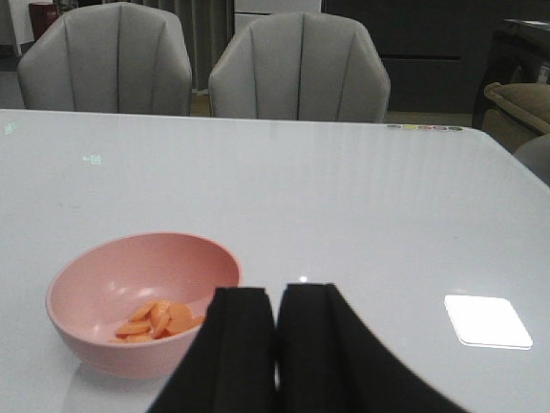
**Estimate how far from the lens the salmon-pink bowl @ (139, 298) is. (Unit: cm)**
38.9 cm

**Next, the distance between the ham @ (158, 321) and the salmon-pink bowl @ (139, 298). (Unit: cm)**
3.5 cm

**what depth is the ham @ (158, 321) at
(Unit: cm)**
36.5 cm

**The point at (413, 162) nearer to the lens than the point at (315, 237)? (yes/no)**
no

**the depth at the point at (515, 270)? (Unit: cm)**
48.0 cm

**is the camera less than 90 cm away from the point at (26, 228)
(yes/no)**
yes

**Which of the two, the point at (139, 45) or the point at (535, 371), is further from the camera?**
the point at (139, 45)

